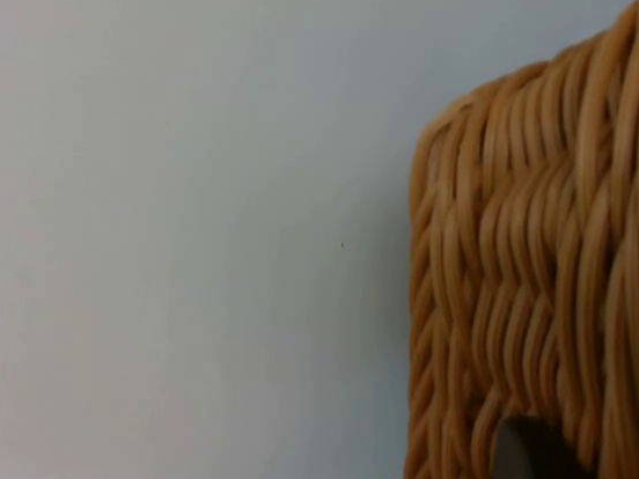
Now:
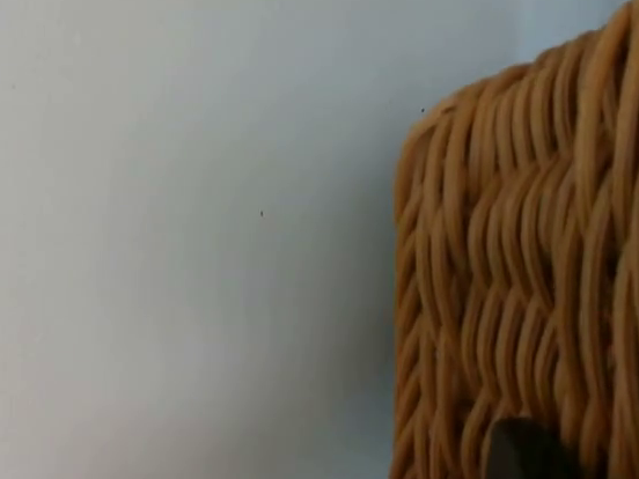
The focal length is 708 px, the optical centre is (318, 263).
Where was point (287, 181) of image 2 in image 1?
[370, 205]
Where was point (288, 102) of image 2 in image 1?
[378, 140]
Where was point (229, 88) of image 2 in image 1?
[330, 125]
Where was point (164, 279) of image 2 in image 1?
[261, 273]
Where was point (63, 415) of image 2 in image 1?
[169, 372]
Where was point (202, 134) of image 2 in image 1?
[304, 160]
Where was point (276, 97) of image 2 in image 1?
[368, 136]
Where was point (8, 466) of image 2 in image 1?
[124, 405]
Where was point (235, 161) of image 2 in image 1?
[329, 184]
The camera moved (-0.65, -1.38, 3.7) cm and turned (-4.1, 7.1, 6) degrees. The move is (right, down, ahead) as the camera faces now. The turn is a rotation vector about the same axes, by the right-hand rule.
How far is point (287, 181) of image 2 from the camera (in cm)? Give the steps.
Match in image 1: (370, 205)
Lens distortion: small
Without the rotation = (370, 205) rotated by (4.1, -7.1, -6) degrees = (273, 153)
Shift in y = 153 - 181 = -28 px
Pixels from centre = 153 - 263 = -110 px
Depth = (focal length * move down - pixels from centre * move ahead) / shift = (708 * (-1.38) - (-110) * 3.7) / (-28) = (-977.04 - (-407)) / (-28) = -570.04 / (-28) = 20.4 cm
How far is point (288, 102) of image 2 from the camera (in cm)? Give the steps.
Match in image 1: (378, 140)
Lens distortion: small
Without the rotation = (378, 140) rotated by (4.1, -7.1, -6) degrees = (274, 86)
Shift in y = 86 - 102 = -16 px
Pixels from centre = 86 - 263 = -177 px
Depth = (focal length * move down - pixels from centre * move ahead) / shift = (708 * (-1.38) - (-177) * 3.7) / (-16) = (-977.04 - (-654.9)) / (-16) = -322.14 / (-16) = 20.1 cm
